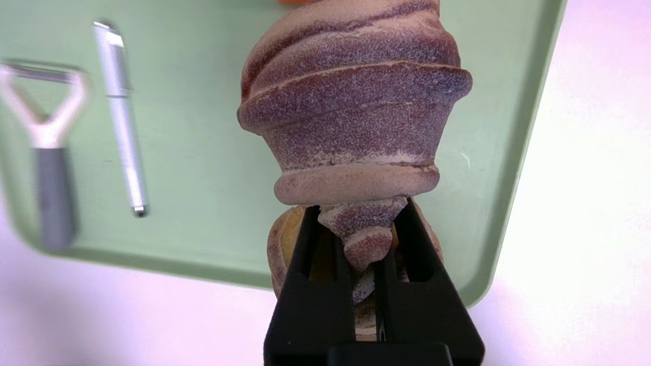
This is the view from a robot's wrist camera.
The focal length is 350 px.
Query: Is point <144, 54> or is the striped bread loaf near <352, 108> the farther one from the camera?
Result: Point <144, 54>, it's more distant.
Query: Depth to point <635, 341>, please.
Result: Approximately 25.3 cm.
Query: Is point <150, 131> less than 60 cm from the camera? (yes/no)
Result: Yes
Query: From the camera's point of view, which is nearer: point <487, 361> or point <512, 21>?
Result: It looks like point <512, 21> is nearer.
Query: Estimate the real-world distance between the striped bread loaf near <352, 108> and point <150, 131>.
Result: Looks like 22.4 cm.
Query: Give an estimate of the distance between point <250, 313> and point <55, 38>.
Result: Roughly 25.5 cm.
